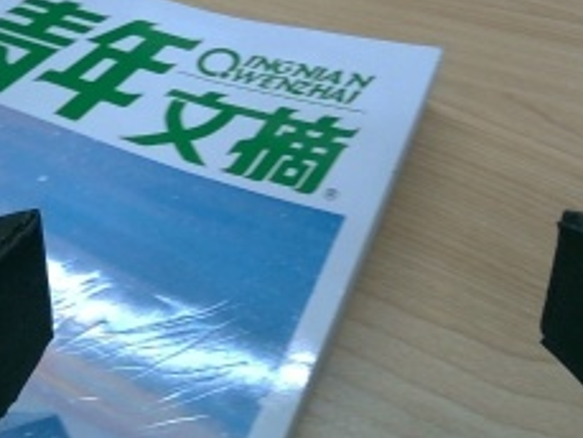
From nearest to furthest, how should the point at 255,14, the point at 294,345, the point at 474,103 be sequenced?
the point at 294,345, the point at 474,103, the point at 255,14

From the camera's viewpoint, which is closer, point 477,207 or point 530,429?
point 530,429

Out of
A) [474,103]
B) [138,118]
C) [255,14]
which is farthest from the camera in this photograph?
[255,14]

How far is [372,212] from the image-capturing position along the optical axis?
149 mm

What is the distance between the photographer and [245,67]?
18.9 cm

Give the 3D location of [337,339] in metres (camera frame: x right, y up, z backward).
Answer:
(0.012, -0.033, -0.156)

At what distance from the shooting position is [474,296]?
0.164m

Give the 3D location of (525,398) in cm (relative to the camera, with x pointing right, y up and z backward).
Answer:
(6.0, -4.6, -14.8)

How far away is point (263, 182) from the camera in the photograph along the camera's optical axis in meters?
0.159

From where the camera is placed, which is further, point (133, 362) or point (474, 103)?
point (474, 103)

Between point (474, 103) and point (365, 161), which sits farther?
point (474, 103)

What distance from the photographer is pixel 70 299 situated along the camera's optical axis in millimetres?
141

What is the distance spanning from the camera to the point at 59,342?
0.135 m

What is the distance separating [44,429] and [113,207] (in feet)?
0.202

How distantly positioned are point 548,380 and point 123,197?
0.126 metres

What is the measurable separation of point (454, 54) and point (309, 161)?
3.77 inches

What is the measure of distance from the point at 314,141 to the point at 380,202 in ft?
0.095

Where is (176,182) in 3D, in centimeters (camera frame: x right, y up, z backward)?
(-3.4, 1.1, -16.1)

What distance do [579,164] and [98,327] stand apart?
0.160m

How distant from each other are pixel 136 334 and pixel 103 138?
0.226 ft

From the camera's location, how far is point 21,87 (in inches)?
7.27

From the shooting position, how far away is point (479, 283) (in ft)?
0.545

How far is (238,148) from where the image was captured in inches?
6.58
